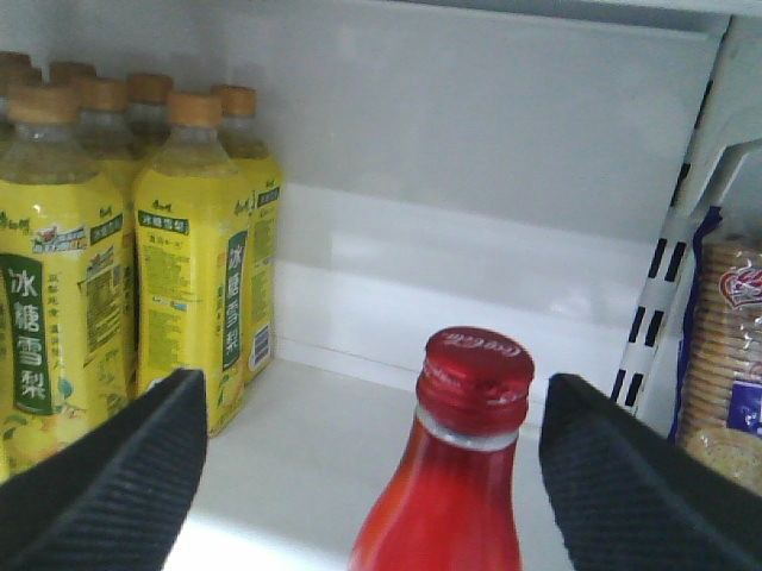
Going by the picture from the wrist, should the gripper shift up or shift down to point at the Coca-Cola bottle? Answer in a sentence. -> I'd say down.
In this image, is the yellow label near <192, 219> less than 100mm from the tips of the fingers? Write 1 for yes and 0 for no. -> 0
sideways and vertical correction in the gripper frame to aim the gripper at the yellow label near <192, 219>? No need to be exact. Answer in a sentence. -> It's 103mm to the left and 23mm down.
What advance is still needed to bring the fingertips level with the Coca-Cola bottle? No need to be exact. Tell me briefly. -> Something like 16mm.
